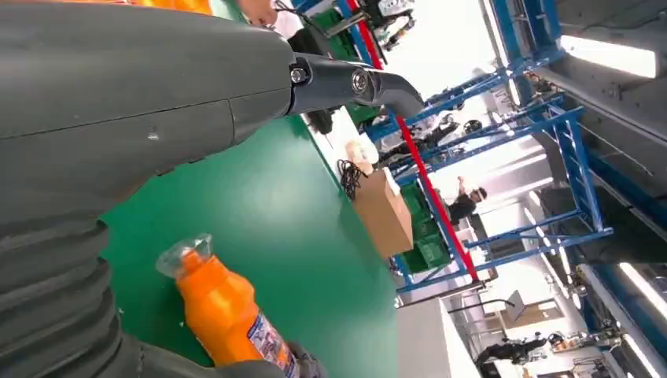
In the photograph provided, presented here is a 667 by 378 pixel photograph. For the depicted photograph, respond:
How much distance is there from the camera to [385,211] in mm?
951

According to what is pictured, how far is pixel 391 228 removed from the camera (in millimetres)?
967

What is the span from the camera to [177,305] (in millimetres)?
340

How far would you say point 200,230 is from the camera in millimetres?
408

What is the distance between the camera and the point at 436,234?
2788mm

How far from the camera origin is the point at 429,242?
9.182ft
